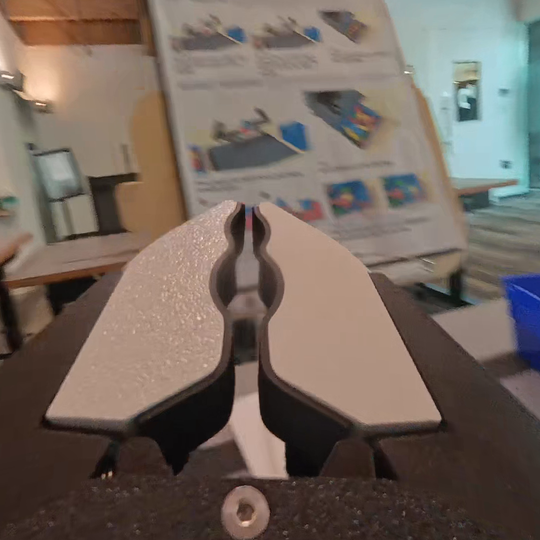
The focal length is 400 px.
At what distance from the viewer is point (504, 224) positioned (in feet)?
14.73

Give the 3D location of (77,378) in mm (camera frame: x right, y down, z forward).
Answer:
(-33, 18, 70)

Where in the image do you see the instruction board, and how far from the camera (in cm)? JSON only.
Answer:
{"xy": [281, 67], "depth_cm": 41.9}

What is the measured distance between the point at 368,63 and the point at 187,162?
0.796 ft

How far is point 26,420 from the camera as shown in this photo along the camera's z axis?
6.3cm

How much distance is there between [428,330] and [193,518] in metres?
0.06

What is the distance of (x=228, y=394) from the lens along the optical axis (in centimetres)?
7.6

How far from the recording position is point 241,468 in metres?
0.41

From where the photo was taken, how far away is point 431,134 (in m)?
0.46

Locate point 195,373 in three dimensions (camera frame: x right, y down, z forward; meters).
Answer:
(-0.013, 0.018, 0.072)

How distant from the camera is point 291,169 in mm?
409

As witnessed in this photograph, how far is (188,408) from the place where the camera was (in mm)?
69

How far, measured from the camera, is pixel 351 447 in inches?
2.48

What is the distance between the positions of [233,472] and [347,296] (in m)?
0.37
